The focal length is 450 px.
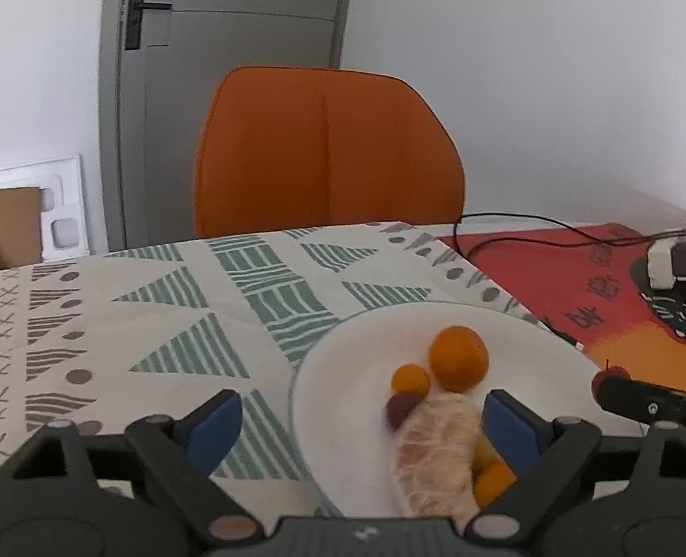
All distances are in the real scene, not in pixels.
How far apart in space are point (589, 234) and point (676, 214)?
0.687 ft

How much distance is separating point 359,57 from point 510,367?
4.699ft

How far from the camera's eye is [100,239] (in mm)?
1466

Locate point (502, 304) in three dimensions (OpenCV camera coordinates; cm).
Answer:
(13.5, 2.2, 36.3)

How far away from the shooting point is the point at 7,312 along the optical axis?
0.289m

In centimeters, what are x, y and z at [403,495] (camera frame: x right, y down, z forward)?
(2.8, 10.4, 19.7)

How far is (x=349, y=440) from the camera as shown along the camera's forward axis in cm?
22.1

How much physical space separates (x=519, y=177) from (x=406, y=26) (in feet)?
2.065

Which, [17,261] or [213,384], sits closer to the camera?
[213,384]

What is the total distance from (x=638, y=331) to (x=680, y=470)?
39.7 centimetres

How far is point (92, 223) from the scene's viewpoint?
4.673 feet

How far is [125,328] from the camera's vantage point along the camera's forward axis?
296mm

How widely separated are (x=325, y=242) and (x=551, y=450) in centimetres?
38.6

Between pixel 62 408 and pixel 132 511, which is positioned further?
pixel 62 408

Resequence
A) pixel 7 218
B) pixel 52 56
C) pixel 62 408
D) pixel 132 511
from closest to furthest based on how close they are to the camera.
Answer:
pixel 132 511 → pixel 62 408 → pixel 52 56 → pixel 7 218

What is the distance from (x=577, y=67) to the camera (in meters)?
0.748

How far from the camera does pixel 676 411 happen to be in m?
0.135

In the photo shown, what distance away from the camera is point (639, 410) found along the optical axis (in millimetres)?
158

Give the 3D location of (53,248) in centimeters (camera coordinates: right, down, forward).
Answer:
(-102.9, -11.2, 135.6)

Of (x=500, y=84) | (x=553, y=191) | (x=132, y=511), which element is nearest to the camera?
(x=132, y=511)

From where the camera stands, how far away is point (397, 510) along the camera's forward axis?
7.52 inches

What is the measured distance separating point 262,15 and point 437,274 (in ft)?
4.462

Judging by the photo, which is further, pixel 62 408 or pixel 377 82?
pixel 377 82
